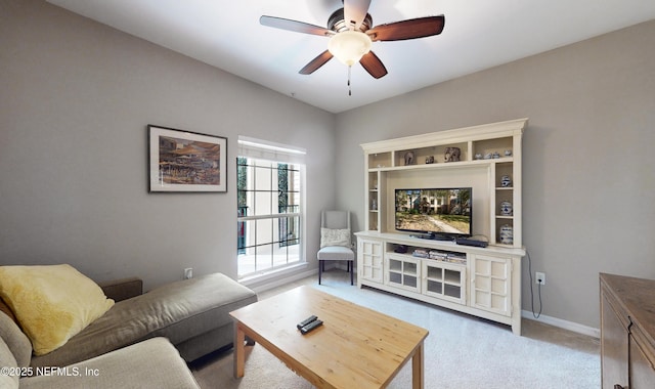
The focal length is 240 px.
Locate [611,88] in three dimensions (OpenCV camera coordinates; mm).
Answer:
(2516, -939, 2137)

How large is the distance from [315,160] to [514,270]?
285cm

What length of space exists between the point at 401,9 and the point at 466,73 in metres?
1.46

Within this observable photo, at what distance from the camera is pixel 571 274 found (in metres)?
2.31

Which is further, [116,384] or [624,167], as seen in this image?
[624,167]

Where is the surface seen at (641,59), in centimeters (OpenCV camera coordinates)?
(264, -113, 203)

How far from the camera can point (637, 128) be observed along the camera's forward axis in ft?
6.69

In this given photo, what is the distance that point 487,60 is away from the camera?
8.48 feet

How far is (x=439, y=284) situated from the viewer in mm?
2717

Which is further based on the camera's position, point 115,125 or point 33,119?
point 115,125

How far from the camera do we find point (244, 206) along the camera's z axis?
316cm

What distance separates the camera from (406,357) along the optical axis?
1.27 metres

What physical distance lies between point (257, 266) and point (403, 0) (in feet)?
10.7

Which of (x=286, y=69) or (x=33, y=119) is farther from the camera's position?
(x=286, y=69)

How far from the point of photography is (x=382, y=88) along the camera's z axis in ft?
10.7

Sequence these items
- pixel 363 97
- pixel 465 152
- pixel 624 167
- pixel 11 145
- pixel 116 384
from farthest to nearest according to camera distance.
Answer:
pixel 363 97 > pixel 465 152 > pixel 624 167 > pixel 11 145 > pixel 116 384

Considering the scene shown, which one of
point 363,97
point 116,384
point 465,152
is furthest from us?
point 363,97

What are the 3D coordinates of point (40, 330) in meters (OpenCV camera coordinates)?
(-1.54, 0.73, 1.29)

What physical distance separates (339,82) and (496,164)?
2.06 metres

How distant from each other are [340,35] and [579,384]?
2798mm

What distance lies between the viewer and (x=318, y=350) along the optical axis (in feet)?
4.33

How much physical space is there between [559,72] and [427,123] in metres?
1.29

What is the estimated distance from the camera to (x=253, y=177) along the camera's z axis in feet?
10.8
